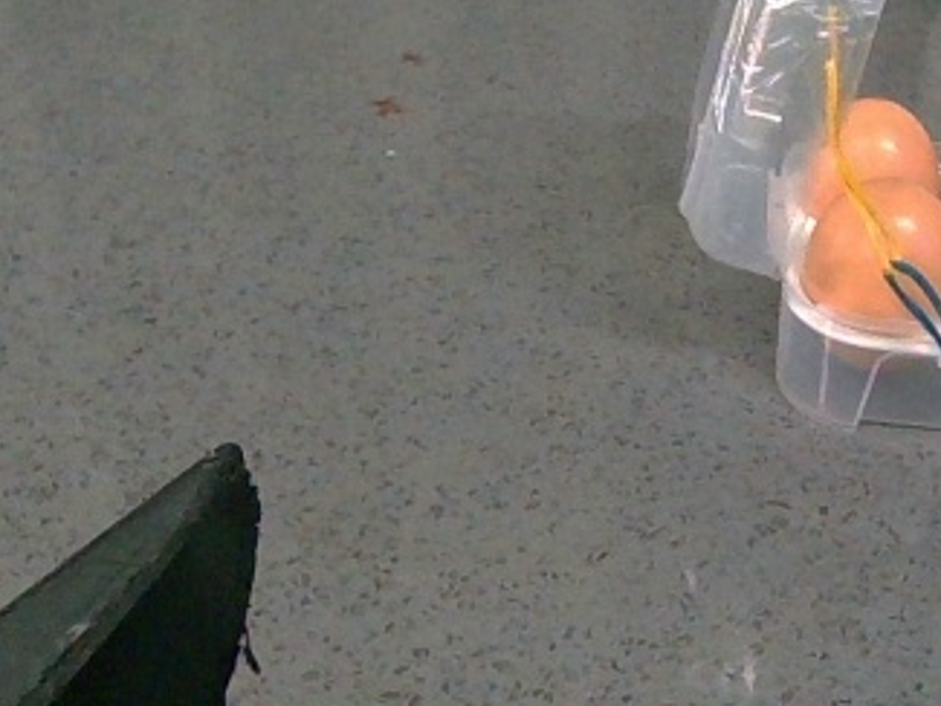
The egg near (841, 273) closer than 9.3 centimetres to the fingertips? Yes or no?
no
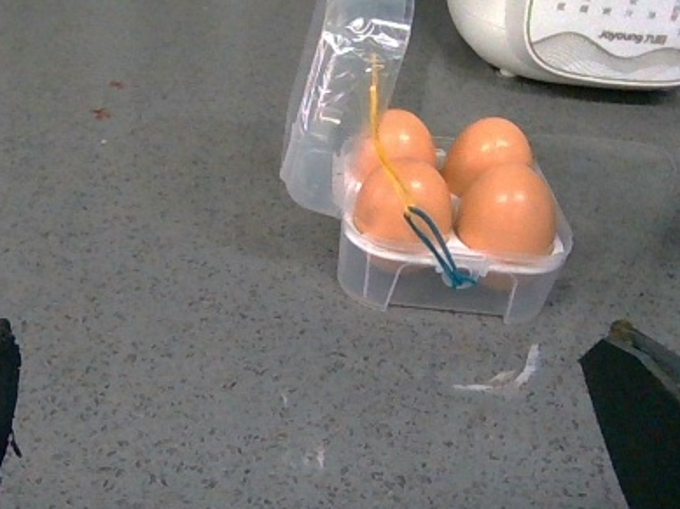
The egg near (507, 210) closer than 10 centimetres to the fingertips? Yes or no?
no
